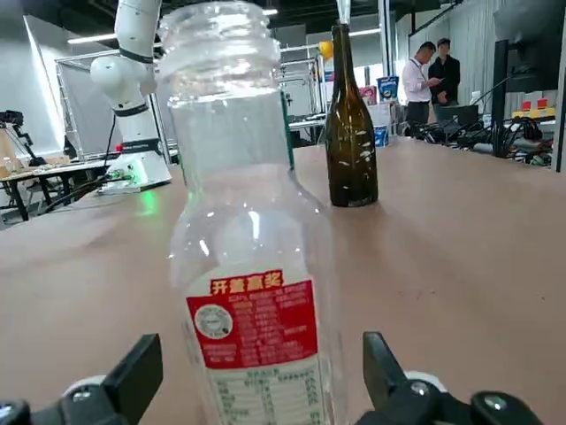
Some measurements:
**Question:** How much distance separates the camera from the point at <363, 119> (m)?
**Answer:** About 0.567 metres

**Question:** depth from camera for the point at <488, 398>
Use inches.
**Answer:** About 3.6 inches

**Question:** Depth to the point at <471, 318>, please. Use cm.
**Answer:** About 26.3 centimetres

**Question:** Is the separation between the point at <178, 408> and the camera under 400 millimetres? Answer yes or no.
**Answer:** Yes

